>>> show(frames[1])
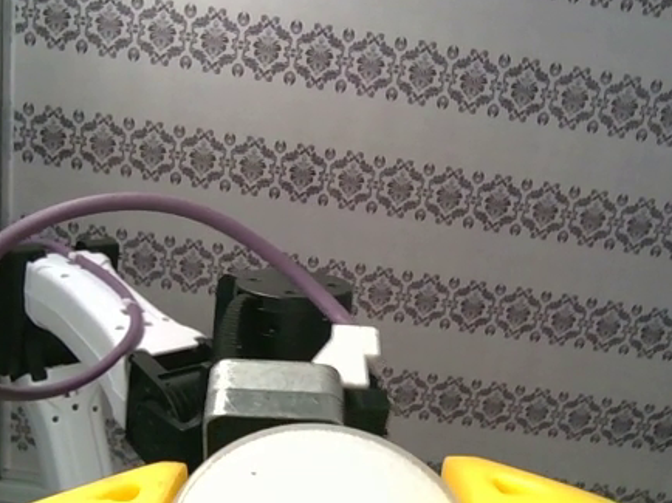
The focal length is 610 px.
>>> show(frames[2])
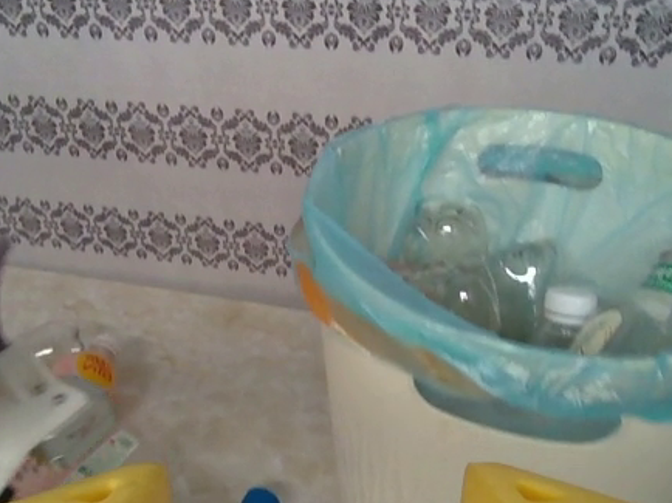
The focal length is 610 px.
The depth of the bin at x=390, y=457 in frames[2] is 33 cm.
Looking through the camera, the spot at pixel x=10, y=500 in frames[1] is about 76 cm away.
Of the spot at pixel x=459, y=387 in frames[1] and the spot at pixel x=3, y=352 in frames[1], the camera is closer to the spot at pixel x=3, y=352 in frames[1].
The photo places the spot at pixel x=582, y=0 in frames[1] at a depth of 68 cm.
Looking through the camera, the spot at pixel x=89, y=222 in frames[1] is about 73 cm away.
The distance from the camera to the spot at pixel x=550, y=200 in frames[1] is 74 cm.
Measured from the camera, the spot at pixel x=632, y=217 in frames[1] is 75 cm away.
